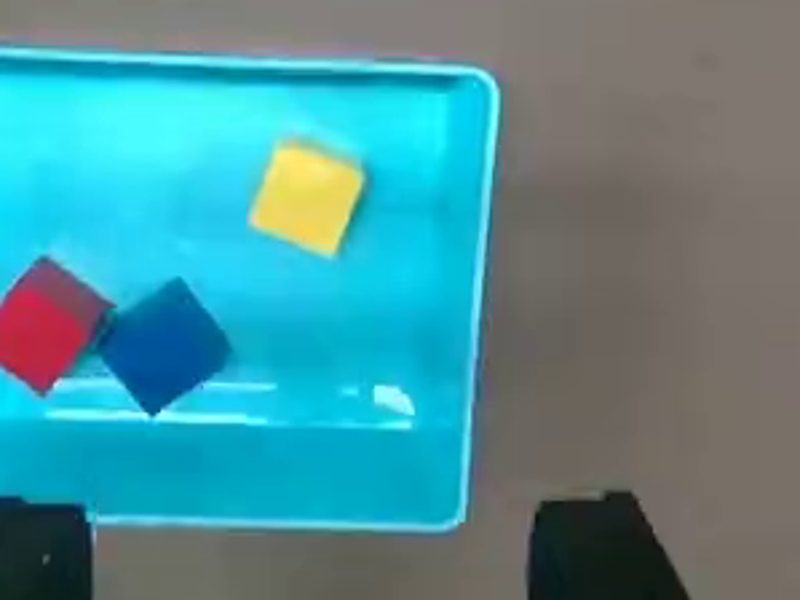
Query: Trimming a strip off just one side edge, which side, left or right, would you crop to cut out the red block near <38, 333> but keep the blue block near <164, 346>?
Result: Left.
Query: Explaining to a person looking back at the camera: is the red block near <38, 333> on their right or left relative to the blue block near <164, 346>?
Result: Right.
